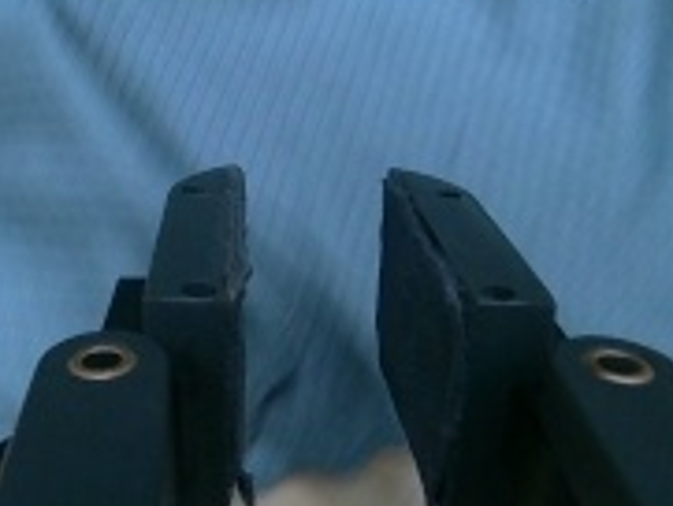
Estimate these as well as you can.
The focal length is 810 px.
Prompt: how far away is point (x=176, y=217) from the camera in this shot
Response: 8.6 centimeters.

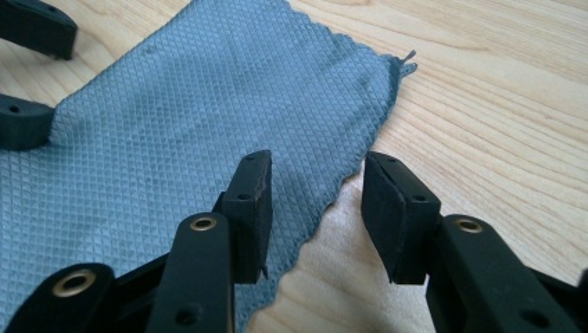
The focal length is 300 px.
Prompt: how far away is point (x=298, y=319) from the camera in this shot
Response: 9.4 centimeters.

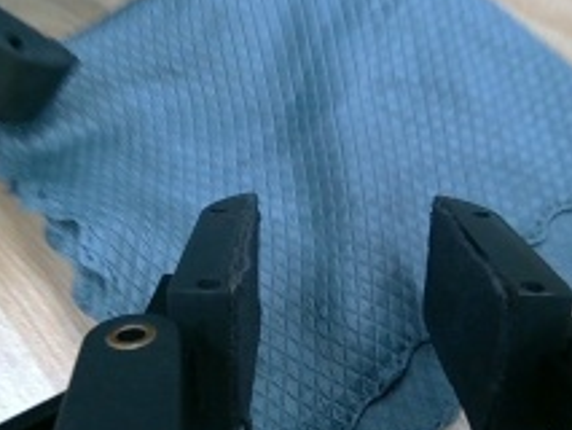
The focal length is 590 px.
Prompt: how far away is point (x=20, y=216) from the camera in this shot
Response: 13.5 centimeters.

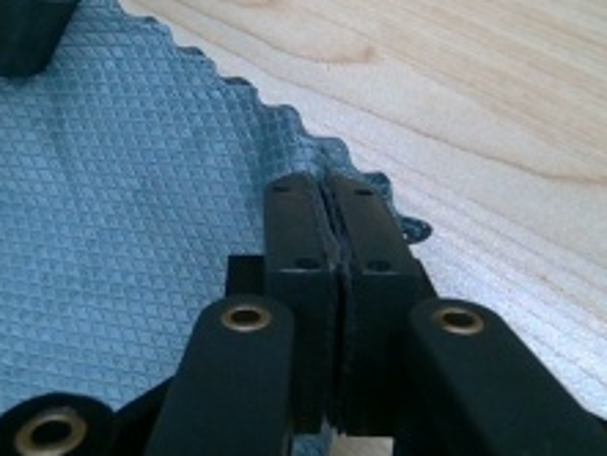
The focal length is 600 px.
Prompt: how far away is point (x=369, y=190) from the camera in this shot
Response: 9.9 centimeters.

